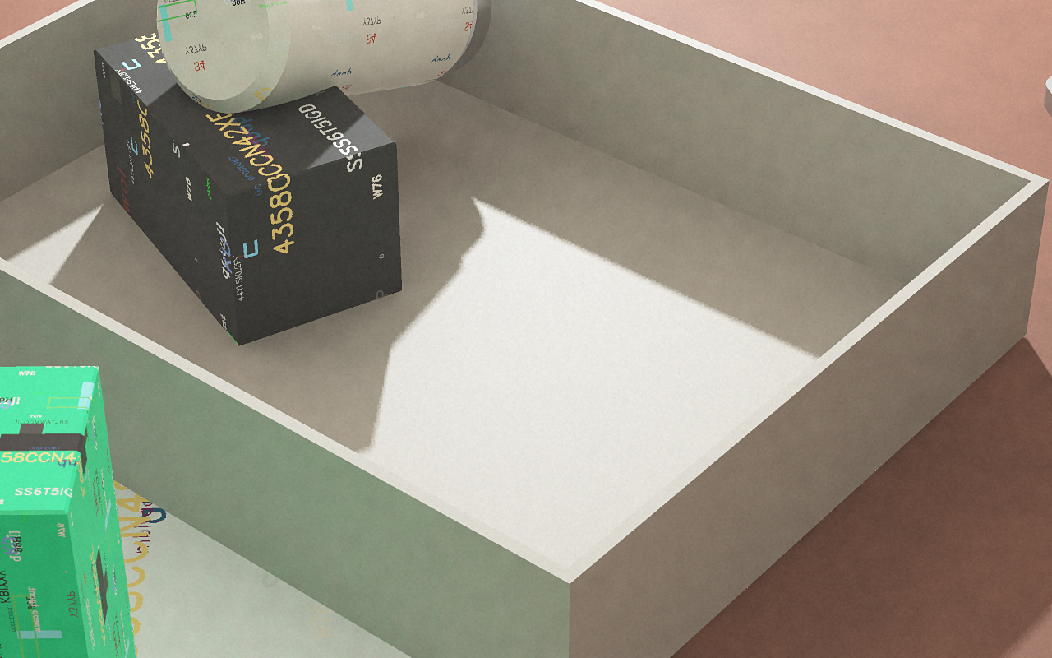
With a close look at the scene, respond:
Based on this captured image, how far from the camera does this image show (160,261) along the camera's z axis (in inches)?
41.14

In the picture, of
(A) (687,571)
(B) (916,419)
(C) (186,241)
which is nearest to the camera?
(A) (687,571)

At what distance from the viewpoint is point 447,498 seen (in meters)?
0.921

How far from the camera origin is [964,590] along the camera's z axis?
887 millimetres

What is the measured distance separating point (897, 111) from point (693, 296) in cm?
18.5

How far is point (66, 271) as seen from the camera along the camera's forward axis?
40.93 inches

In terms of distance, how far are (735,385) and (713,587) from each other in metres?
0.133

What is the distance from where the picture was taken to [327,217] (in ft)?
3.233

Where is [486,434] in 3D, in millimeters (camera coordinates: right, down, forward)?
(-15, 41, 952)

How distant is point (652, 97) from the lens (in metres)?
1.077

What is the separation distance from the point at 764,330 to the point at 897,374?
97 mm

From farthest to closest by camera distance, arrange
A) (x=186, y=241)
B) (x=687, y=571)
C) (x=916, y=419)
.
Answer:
(x=186, y=241)
(x=916, y=419)
(x=687, y=571)

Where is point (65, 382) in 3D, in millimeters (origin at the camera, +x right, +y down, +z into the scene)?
(-117, 14, 629)

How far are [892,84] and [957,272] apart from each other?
260 mm

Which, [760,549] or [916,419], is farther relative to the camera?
[916,419]

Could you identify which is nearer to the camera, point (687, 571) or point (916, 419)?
point (687, 571)

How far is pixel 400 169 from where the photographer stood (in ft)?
3.616

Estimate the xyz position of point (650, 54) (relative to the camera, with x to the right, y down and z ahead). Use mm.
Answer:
(54, -118, 1065)

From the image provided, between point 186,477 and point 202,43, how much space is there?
0.632 feet

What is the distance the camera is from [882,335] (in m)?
0.895

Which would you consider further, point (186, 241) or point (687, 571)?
point (186, 241)

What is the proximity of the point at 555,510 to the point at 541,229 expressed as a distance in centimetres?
18.5

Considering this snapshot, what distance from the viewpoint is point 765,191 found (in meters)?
1.059
